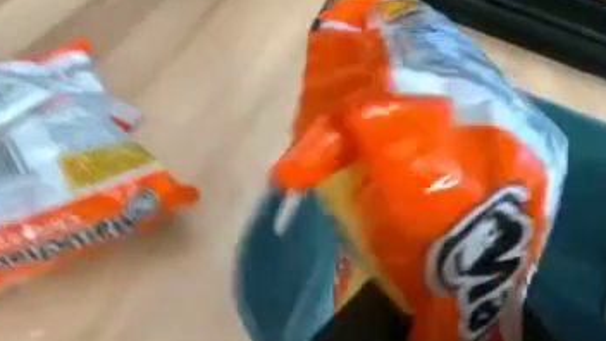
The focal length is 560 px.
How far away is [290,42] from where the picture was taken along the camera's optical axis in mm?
355

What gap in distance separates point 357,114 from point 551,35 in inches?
13.96

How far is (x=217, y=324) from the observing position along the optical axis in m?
0.24

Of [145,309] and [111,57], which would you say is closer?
[145,309]

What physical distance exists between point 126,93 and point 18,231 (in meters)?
0.11

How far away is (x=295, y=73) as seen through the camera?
339 mm

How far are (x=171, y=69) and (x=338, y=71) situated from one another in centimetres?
27.0

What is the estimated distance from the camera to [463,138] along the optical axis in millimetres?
63

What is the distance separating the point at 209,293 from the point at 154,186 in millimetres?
51

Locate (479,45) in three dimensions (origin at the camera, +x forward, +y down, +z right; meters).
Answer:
(0.373, -0.086, 0.121)

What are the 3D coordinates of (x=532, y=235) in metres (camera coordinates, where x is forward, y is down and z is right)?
(0.066, 0.008, 0.029)

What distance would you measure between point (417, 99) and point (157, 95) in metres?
0.27

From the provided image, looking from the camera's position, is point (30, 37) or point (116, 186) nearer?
point (116, 186)

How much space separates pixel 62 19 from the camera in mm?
347

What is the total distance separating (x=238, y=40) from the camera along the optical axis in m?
0.35

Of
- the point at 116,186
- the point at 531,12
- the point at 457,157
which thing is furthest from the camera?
the point at 531,12

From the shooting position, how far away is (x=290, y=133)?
0.31 metres

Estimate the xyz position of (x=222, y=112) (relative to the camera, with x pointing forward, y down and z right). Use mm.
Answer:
(314, -31, -41)

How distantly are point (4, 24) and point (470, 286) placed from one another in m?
0.34

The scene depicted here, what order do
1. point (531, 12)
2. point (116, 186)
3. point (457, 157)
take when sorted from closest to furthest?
point (457, 157) → point (116, 186) → point (531, 12)

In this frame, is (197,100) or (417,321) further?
(197,100)

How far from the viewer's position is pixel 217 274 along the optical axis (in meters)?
0.25

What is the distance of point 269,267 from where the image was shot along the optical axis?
0.19 m
